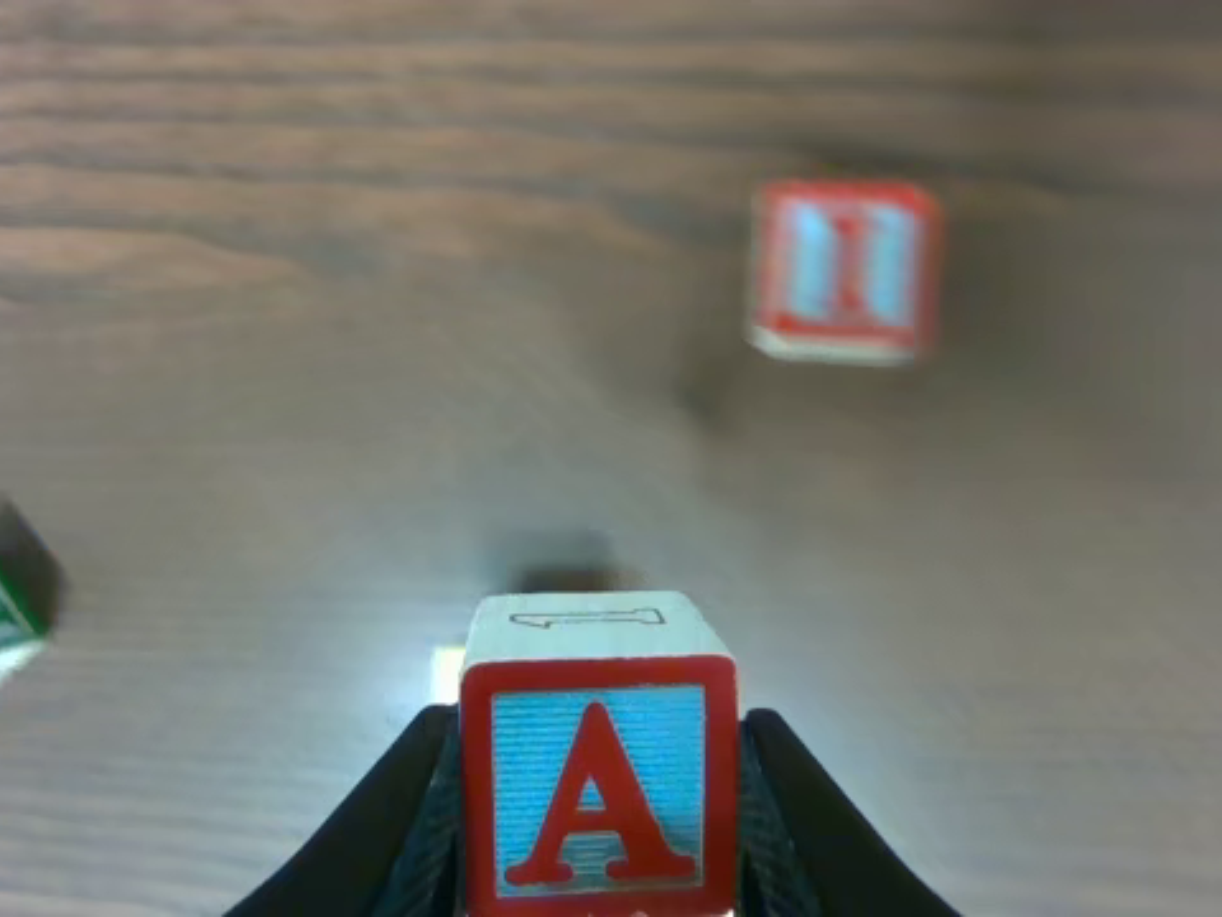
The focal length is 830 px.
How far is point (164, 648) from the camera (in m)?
0.215
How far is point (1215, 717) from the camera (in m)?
0.176
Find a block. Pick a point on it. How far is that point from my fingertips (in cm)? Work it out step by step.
Where the fingertips would meet: pixel (586, 753), depth ≈ 9.5 cm
Block: pixel (596, 689), depth ≈ 8.4 cm
Ahead = object depth - fingertip depth = 8.4 - 9.5 = -1.1 cm
Right of the fingertips ≈ 0.1 cm
Down from the fingertips ≈ -1.0 cm
Straight-line distance = sqrt(ahead^2 + right^2 + down^2) = sqrt((-1.1)^2 + 0.1^2 + (-1.0)^2) = 1.5 cm
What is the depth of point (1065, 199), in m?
0.179
